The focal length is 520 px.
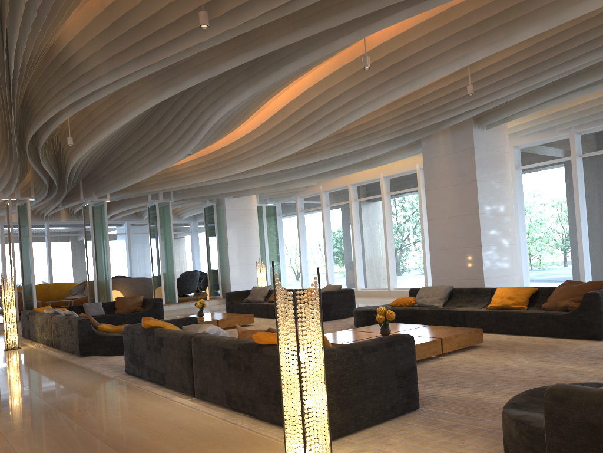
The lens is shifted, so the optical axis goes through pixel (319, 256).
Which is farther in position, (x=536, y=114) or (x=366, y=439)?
(x=536, y=114)

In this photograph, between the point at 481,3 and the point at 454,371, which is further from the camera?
the point at 481,3

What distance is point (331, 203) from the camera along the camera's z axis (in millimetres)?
17267

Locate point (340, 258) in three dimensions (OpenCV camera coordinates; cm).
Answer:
(69, 4, 1705)

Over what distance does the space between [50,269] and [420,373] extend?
19.5 metres

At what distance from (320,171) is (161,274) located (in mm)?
6115

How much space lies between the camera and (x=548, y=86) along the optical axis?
27.0 ft

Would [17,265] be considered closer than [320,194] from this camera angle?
No

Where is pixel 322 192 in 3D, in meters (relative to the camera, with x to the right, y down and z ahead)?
(0.09, -2.12, 17.28)

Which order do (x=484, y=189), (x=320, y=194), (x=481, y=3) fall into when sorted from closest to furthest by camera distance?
1. (x=481, y=3)
2. (x=484, y=189)
3. (x=320, y=194)

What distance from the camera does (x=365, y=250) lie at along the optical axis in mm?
16124

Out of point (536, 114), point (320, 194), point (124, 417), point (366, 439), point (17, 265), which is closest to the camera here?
point (366, 439)

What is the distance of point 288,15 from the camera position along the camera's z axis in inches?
214

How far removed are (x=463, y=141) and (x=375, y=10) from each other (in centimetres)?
531

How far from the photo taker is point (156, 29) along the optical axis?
17.6 ft

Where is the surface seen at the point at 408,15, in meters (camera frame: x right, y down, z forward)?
(0.87, -2.38, 5.14)

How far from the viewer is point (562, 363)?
510 cm

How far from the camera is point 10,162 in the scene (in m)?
11.4

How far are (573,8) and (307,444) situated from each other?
523 cm

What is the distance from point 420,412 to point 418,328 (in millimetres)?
2896

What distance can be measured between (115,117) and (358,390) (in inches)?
256

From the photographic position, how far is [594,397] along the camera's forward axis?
2033mm

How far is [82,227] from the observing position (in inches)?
856
